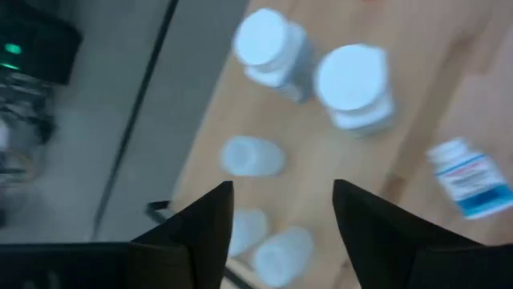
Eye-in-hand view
(1) Reading across the image the way English is read, which one comes later, the white cap near (351, 75) or the white bottle near (273, 48)?
Solution: The white cap
(2) Which side of centre, right or left, is the only one the white cap near (351, 75) is absent from?
Solution: Left
